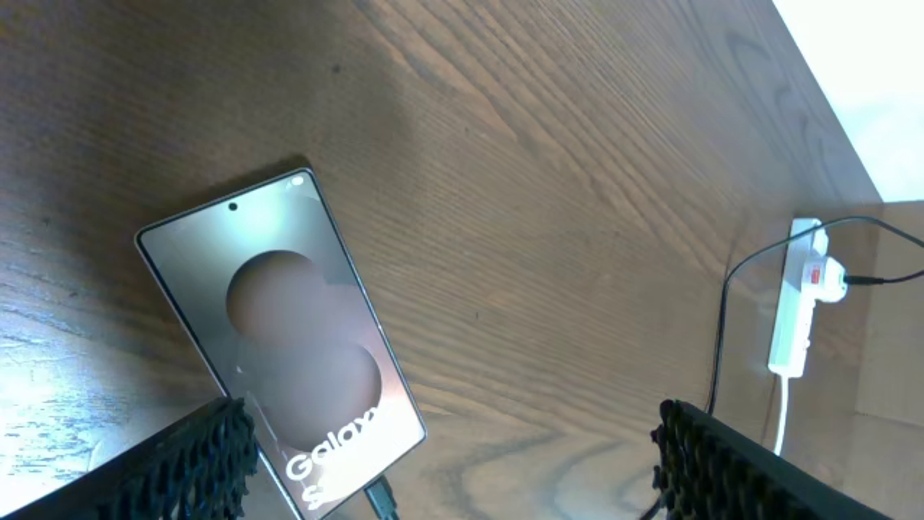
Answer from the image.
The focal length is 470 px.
What is the depth gap between the gripper fingertips and the phone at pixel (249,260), along the approach direction only?
11.2 centimetres

Is the phone on the left or right of the gripper as seen in the photo?
left

